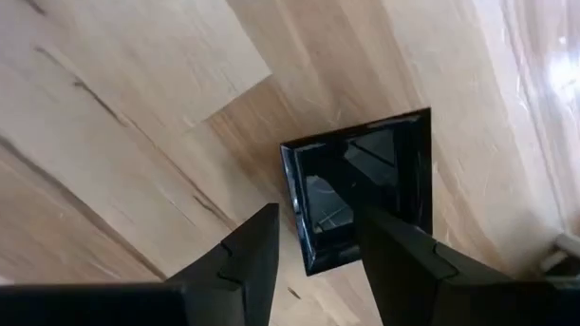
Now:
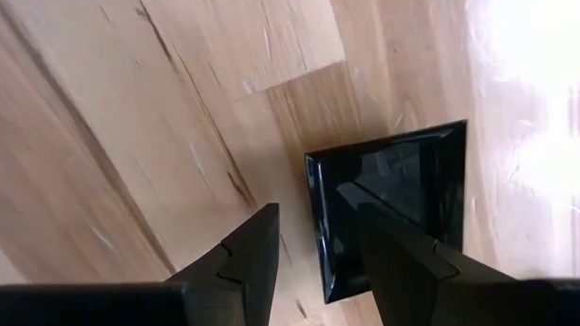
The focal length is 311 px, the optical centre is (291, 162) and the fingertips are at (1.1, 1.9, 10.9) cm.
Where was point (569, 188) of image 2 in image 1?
[534, 134]
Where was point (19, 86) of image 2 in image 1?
[1, 171]
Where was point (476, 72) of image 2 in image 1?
[406, 49]
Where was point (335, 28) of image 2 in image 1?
[254, 50]
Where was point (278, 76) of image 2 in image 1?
[214, 105]
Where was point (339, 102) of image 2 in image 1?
[275, 111]
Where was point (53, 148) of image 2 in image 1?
[46, 213]
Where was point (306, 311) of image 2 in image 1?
[298, 294]
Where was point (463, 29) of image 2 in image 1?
[382, 15]
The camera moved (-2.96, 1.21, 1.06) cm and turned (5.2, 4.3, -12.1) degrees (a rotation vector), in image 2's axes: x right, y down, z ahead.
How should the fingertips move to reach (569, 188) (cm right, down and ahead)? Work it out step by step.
Match in image 1: (534, 134)
Lens distortion: small
With the camera's turn undone = (534, 134) rotated by (-5.2, -4.3, 12.1) degrees = (497, 209)
Parallax in x = 497 − 569 = -72 px
Pixels from centre = 497 − 291 = 206 px
Depth = (focal length × move right − pixels from centre × move ahead) / parallax = (311 × (-2.96) − 206 × 1.06) / (-72) = (-920.56 − 218.36) / (-72) = -1138.92 / (-72) = 15.8 cm
Right of the camera ≈ 14.3 cm
Down from the camera ≈ 1.4 cm
Offset = (right, down, depth) − fingertips = (14.3, 1.4, 15.8) − (1.1, 1.9, 10.9) = (13.2, -0.5, 4.9) cm
Between the fingers? no
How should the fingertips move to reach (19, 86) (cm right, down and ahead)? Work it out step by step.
Match in image 1: (1, 171)
Lens distortion: small
With the camera's turn undone = (1, 171) rotated by (-5.2, -4.3, 12.1) degrees = (-43, 133)
Parallax in x = -43 − 19 = -62 px
Pixels from centre = -43 − 291 = -334 px
Depth = (focal length × move right − pixels from centre × move ahead) / parallax = (311 × (-2.96) − (-334) × 1.06) / (-62) = (-920.56 − (-354.04)) / (-62) = -566.52 / (-62) = 9.1 cm
Right of the camera = (x − centre x) × depth / focal length = (19 − 291) × 9.1 / 311 = -8.0 cm
Down from the camera = (y − centre y) × depth / focal length = (86 − 162) × 9.1 / 311 = -2.2 cm
Offset = (right, down, depth) − fingertips = (-8.0, -2.2, 9.1) − (1.1, 1.9, 10.9) = (-9.1, -4.1, -1.8) cm
Between the fingers? no
